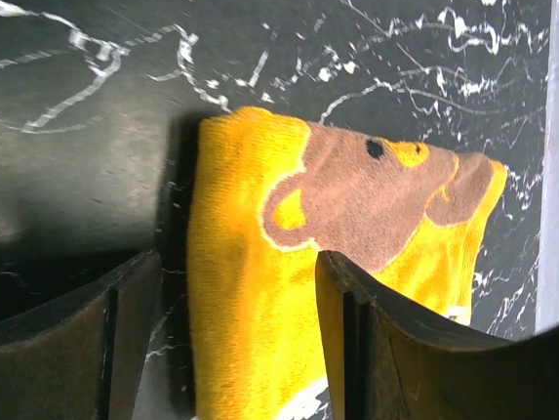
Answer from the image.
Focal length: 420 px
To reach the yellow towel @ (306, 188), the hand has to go right.
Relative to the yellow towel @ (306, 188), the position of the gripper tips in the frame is lower.
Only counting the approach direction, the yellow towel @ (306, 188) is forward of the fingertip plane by 41 mm.
